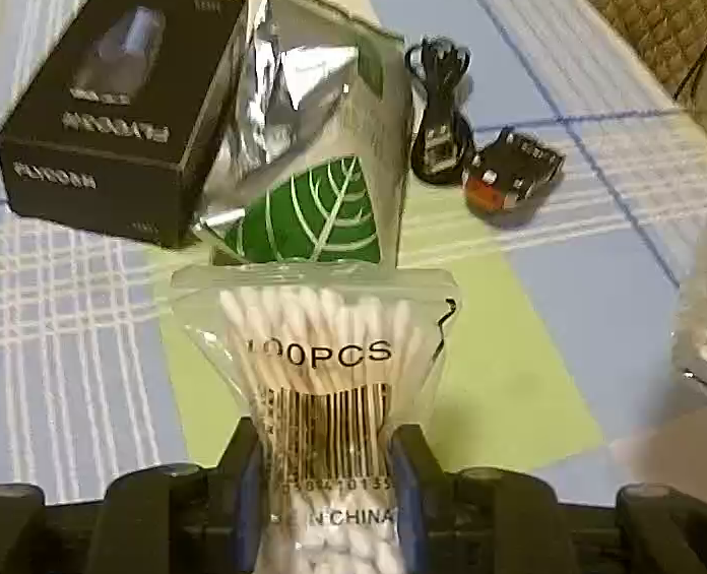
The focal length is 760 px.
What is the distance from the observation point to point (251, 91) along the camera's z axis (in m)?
0.32

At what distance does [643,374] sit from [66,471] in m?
0.22

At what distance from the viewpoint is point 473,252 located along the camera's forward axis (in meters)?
0.32

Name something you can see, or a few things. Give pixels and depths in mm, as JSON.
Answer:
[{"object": "black box", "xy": [122, 111], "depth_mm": 285}]

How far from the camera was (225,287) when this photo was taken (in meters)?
0.16

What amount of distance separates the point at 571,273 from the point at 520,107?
0.372ft

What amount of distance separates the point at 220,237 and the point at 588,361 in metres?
0.15

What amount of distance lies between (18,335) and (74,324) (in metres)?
0.02

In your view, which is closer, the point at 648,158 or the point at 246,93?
the point at 246,93

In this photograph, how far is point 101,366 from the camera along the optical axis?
265mm

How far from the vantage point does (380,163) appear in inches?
12.12

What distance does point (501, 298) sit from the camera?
1.013ft

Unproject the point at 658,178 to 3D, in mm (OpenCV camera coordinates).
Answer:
(160, -56, 370)

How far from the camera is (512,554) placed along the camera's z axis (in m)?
0.08

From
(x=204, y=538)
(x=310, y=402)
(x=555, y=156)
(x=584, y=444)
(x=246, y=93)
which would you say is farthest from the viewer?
(x=555, y=156)

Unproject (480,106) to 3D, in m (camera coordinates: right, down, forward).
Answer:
(0.067, -0.095, 0.387)

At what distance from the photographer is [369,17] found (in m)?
0.42

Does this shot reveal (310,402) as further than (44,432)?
No
